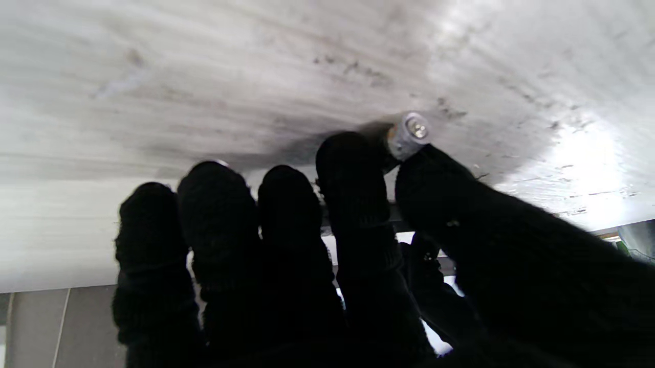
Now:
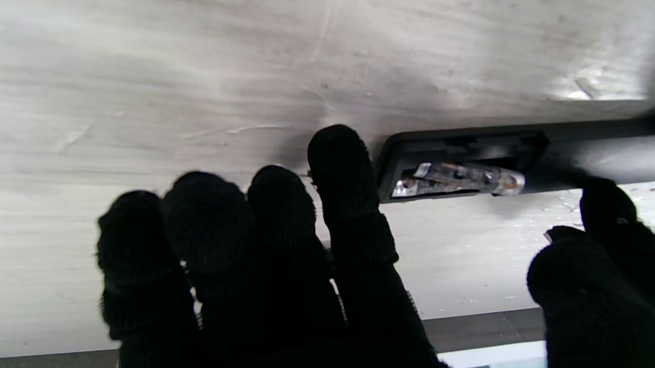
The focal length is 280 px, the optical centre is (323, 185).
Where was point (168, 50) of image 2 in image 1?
[109, 177]
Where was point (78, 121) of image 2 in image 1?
[17, 199]
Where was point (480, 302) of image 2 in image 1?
hidden
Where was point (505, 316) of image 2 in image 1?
hidden
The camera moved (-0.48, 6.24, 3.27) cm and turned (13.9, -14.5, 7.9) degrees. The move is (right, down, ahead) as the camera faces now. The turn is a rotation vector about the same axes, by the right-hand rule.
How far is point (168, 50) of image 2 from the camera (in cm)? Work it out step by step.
Same point in image 1: (109, 177)
Lens distortion: small
Without the rotation = (109, 177) rotated by (-13.9, 14.5, -7.9) degrees = (205, 264)
Parallax in y = 264 - 50 = 214 px
Pixels from centre = 264 - 185 = 79 px
Depth = (focal length · move down - pixels from centre · move ahead) / parallax = (280 · 6.24 - 79 · 3.27) / 214 = (1747.2 - 258.33) / 214 = 1488.87 / 214 = 7.0 cm
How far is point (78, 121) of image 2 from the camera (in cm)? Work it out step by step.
Same point in image 1: (17, 199)
Lens distortion: too large to triangulate
Depth ≈ 8.2 cm
